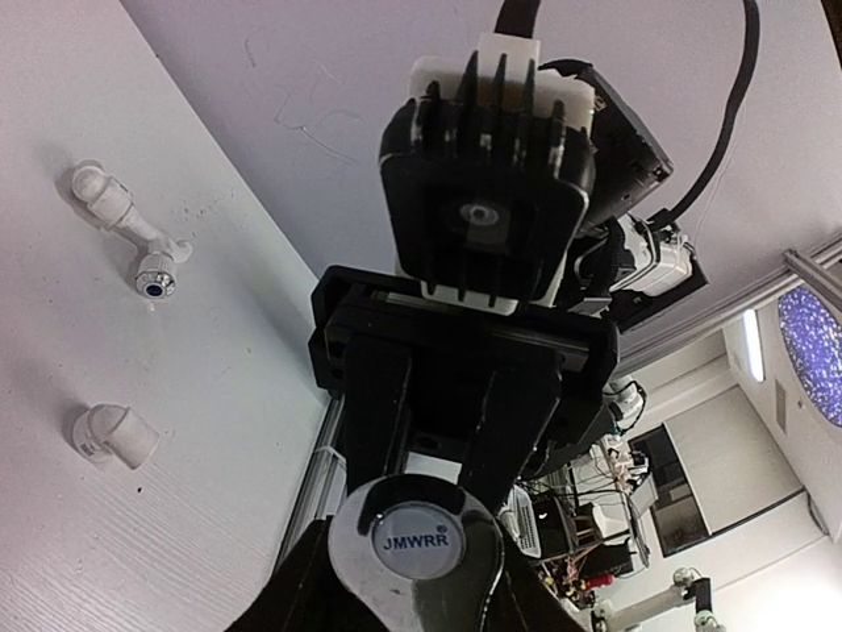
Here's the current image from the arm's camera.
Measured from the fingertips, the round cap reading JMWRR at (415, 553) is 1.9 centimetres away.
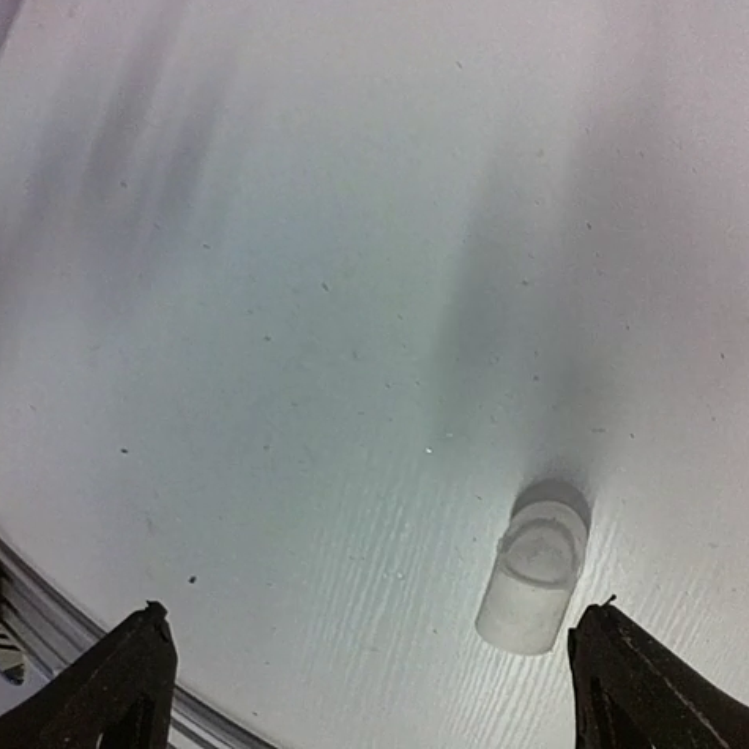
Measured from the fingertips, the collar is 10.4 centimetres away.
